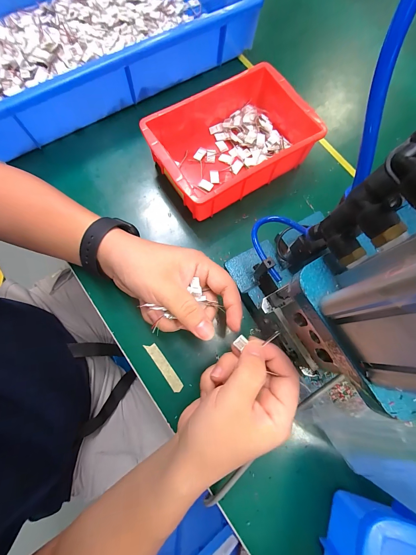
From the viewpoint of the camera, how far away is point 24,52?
32.8 cm

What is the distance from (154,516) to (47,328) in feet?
1.011

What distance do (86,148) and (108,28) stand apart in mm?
191

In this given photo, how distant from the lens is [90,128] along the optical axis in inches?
14.05

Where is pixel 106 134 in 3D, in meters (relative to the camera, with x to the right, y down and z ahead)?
(-0.145, -0.203, 0.358)

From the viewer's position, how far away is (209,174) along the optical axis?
34.6cm

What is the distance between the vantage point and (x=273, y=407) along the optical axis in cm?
20.2

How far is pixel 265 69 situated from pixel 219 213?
0.619ft

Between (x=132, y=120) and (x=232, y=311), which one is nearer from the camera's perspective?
(x=232, y=311)

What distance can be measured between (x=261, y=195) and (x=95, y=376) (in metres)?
0.426

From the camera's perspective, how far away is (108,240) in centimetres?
24.7

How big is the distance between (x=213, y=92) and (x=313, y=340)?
327 millimetres

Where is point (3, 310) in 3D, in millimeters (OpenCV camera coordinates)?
(-273, 44, 336)

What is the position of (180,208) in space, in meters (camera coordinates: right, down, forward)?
(-0.037, -0.093, 0.340)

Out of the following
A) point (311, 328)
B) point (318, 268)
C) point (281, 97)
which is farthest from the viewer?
point (281, 97)

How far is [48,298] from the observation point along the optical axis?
0.482 metres

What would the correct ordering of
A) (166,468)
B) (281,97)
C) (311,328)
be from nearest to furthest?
(311,328) < (166,468) < (281,97)

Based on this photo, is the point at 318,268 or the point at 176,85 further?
the point at 176,85

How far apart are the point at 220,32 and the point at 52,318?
504 millimetres

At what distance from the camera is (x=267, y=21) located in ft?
1.368

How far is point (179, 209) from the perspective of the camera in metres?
0.339

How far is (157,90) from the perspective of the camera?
36.9 centimetres
